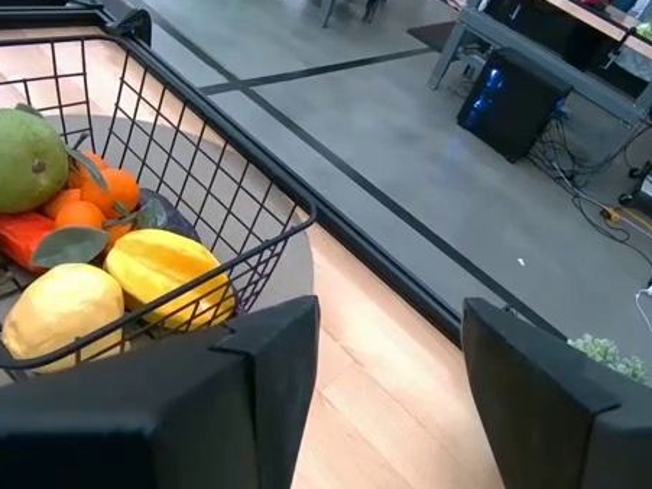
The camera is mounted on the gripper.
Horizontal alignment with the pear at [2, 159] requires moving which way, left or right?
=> left
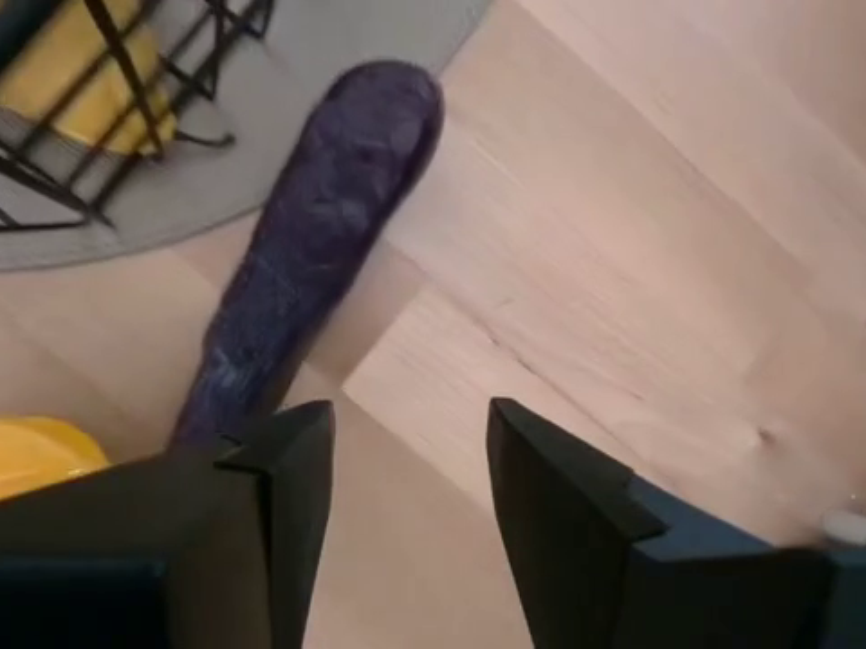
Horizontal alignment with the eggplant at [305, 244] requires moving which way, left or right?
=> left
